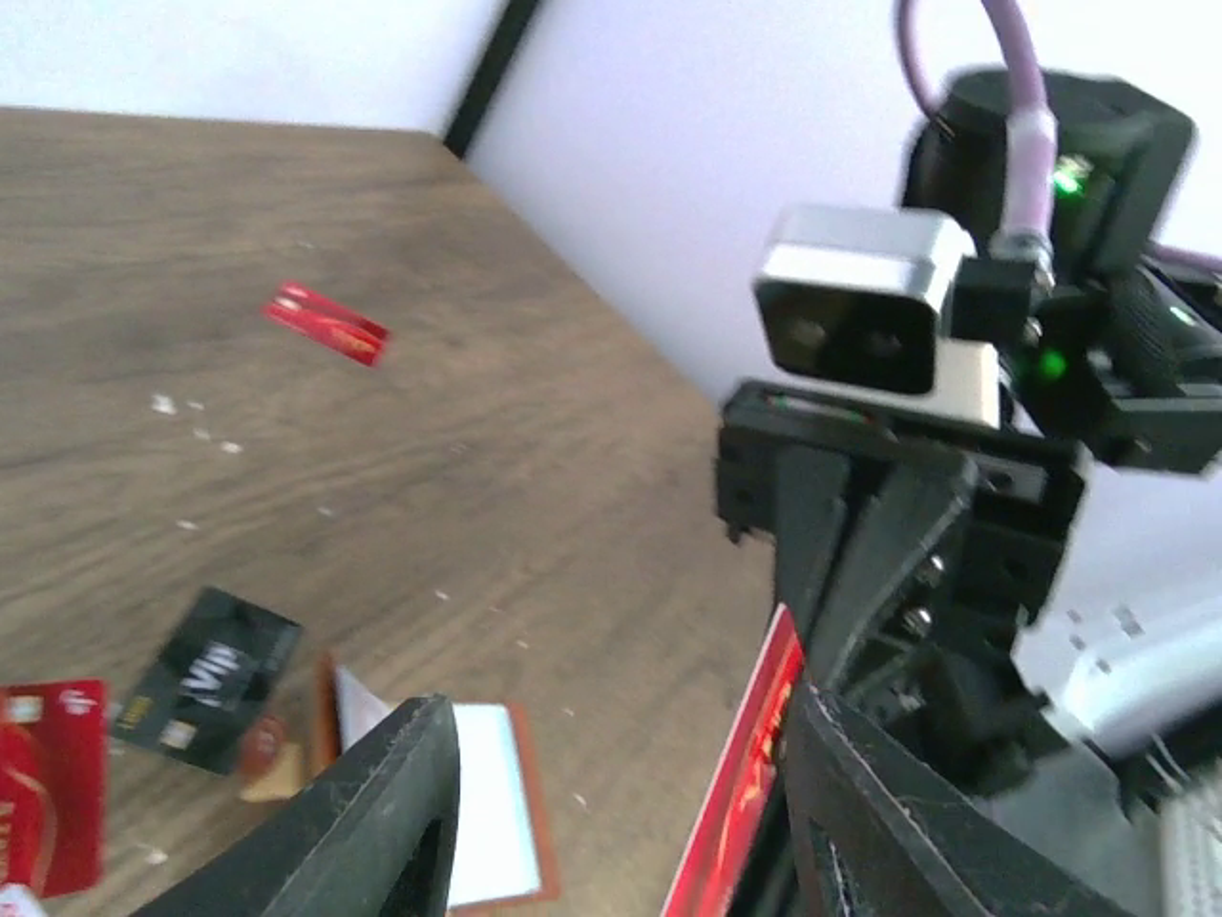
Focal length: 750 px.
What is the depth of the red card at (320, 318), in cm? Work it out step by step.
Real span ≈ 8.3 cm
Edges: (276, 297), (382, 349)
Apparent span = √((382 - 276)² + (349 - 297)²) = 118 px
Depth = focal length · real span / apparent span = 750 · 8.3 / 118 = 52.8 cm
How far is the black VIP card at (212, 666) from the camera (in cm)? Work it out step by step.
Real span ≈ 8.0 cm
Edges: (169, 754), (245, 602)
Apparent span = √((245 - 169)² + (754 - 602)²) = 170 px
Depth = focal length · real span / apparent span = 750 · 8.0 / 170 = 35.3 cm
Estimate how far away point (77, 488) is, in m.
0.373
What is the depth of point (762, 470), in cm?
22.3
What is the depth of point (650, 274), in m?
0.863
